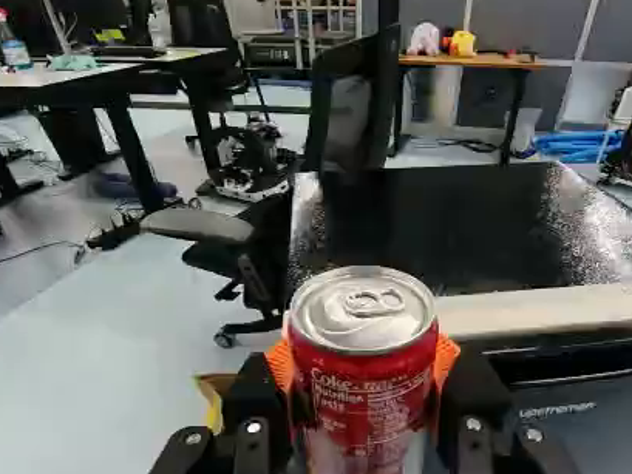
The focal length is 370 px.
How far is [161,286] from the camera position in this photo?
175.0 centimetres

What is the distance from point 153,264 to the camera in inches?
75.35

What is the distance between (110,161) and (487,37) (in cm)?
317.7

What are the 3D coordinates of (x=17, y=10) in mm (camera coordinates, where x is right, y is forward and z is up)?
(-1289, 1870, 983)

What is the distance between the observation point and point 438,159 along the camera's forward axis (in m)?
3.045

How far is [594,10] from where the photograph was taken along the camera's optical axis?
8.103ft

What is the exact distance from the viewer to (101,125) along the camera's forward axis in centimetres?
385.5

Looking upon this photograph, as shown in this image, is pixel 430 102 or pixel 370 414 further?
pixel 430 102

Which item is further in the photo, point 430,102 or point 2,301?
point 430,102

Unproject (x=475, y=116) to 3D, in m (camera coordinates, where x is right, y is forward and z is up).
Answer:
(1.371, 3.139, 1.027)

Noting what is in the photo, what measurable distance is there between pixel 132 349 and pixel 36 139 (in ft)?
11.207

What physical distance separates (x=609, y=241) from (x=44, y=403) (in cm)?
157.7

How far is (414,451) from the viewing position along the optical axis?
0.147 meters

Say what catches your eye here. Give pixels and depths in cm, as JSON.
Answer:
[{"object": "red can", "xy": [365, 422], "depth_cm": 13.2}]

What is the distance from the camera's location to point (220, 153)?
2.875m

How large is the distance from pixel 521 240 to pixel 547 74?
122.28 inches

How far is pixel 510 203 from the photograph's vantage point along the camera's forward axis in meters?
0.501

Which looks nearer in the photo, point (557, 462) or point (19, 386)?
point (557, 462)
